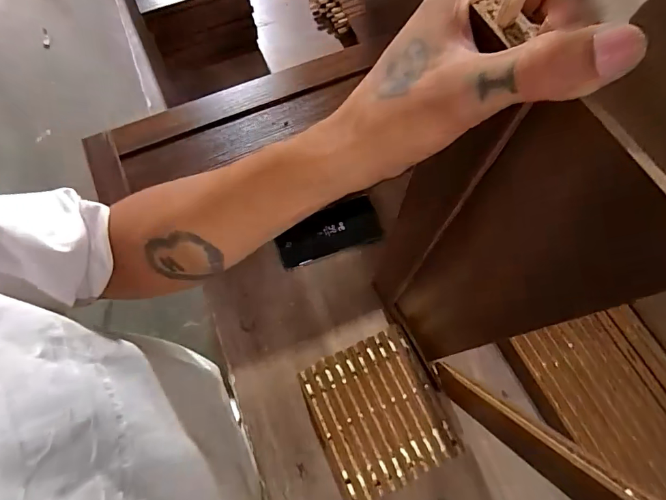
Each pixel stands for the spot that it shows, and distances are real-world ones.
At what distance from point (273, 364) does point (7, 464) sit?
0.420m

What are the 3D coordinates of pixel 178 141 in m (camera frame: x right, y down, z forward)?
(-0.221, -0.156, 0.592)

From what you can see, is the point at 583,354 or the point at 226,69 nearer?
the point at 583,354

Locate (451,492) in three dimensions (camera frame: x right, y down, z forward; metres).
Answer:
(0.151, 0.309, 0.551)

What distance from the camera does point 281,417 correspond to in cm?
58.4

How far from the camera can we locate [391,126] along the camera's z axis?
0.607 feet

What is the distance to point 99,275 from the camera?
319 millimetres

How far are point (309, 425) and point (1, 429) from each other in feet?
1.418

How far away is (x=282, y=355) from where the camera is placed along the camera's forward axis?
0.605 m

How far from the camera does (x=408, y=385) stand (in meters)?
0.563

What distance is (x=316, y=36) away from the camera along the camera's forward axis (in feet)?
2.671

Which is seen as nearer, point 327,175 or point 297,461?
point 327,175

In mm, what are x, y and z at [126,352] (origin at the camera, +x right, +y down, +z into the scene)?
(-156, 77, 319)

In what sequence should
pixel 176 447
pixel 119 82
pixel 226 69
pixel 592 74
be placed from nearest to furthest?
pixel 592 74 → pixel 176 447 → pixel 226 69 → pixel 119 82

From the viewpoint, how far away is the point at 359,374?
1.855 feet

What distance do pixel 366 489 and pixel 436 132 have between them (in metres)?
0.482

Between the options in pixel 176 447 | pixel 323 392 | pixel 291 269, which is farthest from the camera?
pixel 291 269

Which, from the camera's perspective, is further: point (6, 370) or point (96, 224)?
point (96, 224)

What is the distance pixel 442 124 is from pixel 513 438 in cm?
34.7

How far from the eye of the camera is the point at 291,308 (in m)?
0.636

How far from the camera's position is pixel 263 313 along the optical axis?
63.0cm

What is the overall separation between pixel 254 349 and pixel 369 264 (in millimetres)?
210

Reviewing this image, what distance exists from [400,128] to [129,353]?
0.875 ft
